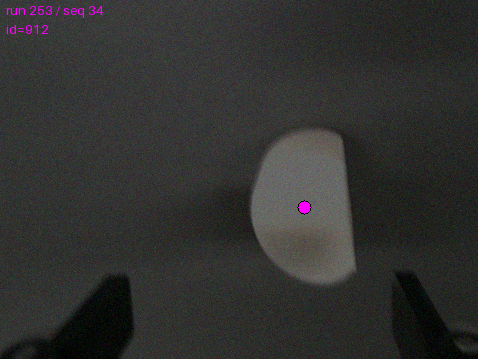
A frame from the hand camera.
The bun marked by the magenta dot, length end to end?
Roughly 6.7 cm.
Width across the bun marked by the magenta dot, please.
Roughly 4.4 cm.
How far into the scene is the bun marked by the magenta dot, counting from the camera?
Roughly 19.1 cm.
